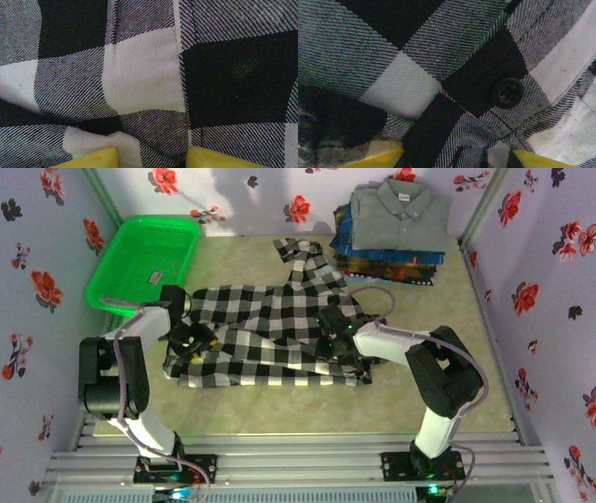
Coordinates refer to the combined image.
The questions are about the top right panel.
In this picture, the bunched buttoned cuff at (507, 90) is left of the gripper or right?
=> The bunched buttoned cuff at (507, 90) is positioned to the gripper's right.
